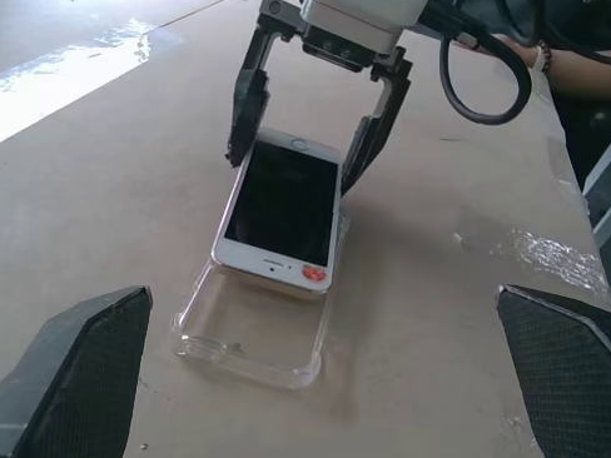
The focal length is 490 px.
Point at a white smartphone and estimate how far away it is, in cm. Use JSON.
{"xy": [277, 232], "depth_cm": 23.9}
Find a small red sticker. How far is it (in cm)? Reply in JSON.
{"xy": [313, 273], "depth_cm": 22.7}
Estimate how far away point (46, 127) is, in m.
0.286
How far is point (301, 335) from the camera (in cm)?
21.4
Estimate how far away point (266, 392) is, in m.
0.189
